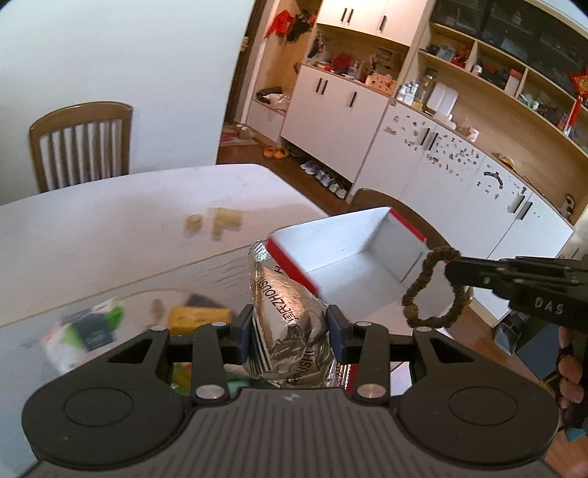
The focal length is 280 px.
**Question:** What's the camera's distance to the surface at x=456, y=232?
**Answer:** Approx. 67.5 inches

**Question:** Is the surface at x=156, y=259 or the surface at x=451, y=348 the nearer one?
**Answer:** The surface at x=451, y=348

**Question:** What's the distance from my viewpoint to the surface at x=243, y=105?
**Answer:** Approx. 112.6 inches

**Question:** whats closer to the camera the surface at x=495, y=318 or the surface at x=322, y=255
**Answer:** The surface at x=322, y=255

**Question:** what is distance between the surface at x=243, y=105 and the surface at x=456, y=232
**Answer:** Approx. 101.1 inches

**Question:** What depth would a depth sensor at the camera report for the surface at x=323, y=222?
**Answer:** Approx. 15.3 inches

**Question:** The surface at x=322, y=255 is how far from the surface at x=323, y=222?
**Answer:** Approx. 3.0 inches

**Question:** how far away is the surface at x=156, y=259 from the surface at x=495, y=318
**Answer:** Approx. 87.9 inches

